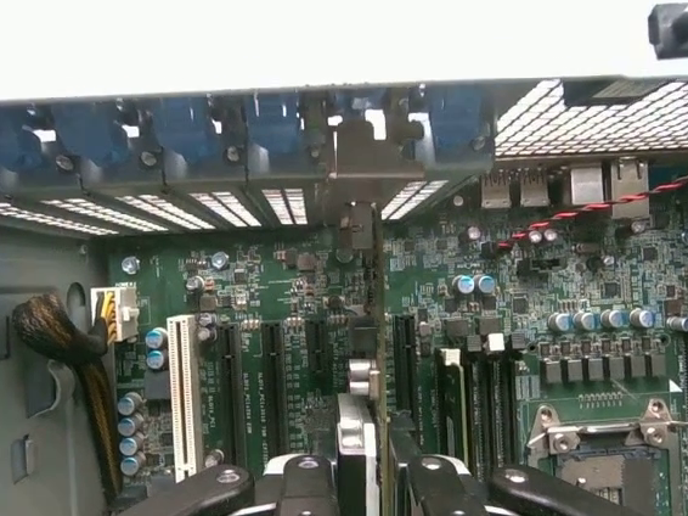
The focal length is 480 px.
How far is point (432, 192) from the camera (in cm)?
15.5
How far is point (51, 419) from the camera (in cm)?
18.3
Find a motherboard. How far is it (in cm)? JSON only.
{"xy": [536, 352], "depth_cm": 23.2}
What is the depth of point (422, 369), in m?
0.230
